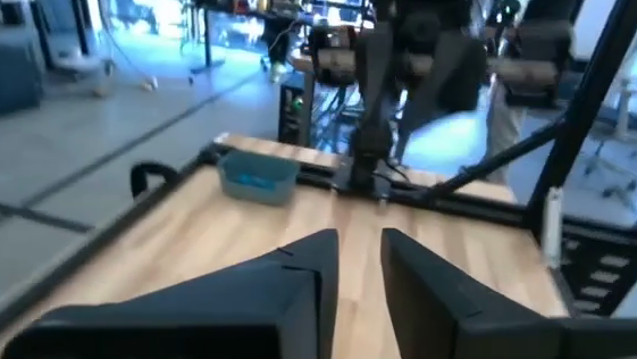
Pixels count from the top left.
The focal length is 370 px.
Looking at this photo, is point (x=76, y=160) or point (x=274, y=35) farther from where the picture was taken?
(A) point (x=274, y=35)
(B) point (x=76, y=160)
A
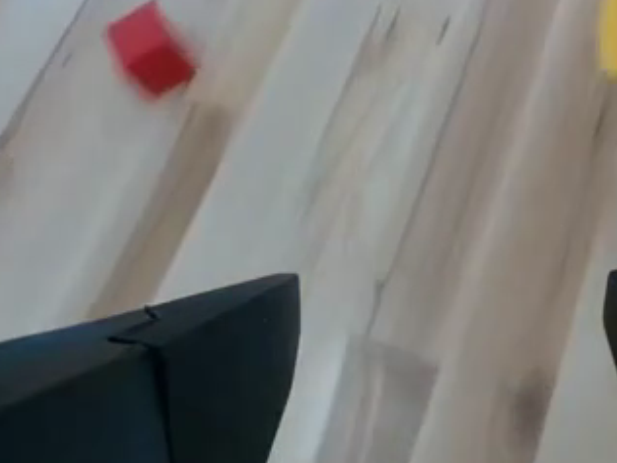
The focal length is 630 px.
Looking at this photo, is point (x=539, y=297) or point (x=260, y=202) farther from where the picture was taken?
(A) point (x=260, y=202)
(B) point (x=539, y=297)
A
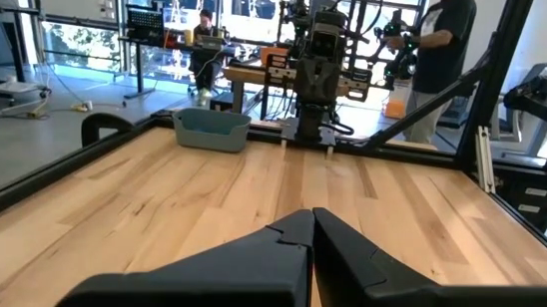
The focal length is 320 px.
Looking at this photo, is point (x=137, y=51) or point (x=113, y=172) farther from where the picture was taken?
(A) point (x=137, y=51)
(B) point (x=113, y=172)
A
